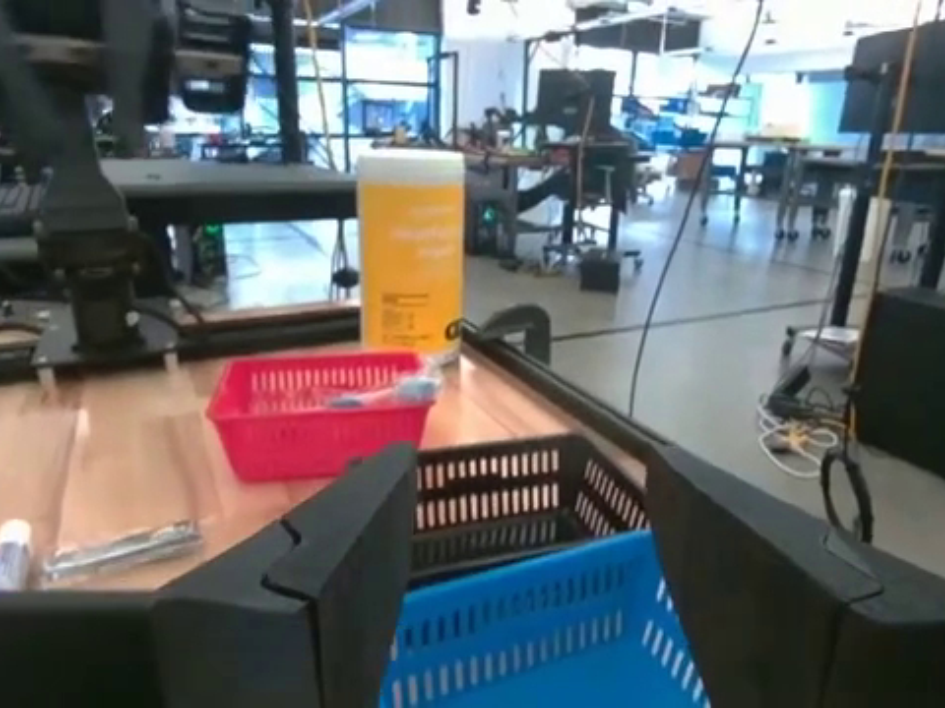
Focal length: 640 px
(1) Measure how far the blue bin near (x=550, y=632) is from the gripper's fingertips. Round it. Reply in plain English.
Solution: The fingertips are 8 inches from the blue bin near (x=550, y=632).
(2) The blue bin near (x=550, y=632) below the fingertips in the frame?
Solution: Yes.
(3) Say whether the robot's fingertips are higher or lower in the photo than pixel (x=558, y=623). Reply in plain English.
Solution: In the photo, the robot's fingertips appear higher than pixel (x=558, y=623).
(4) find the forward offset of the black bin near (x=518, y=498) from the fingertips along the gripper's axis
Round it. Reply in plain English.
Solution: The black bin near (x=518, y=498) is 10 inches ahead.
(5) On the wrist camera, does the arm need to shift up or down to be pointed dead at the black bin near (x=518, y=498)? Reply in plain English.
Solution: Looks like down.
